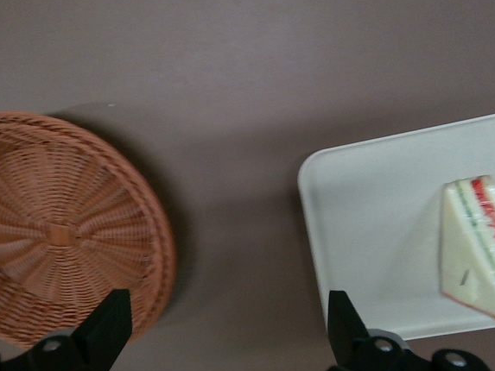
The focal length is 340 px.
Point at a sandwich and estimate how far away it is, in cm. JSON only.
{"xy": [484, 248], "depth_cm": 33.3}
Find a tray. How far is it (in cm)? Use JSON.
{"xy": [367, 209], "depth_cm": 38.5}
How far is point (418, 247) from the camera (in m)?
0.396
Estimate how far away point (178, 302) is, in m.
0.437
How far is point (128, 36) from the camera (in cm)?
34.4
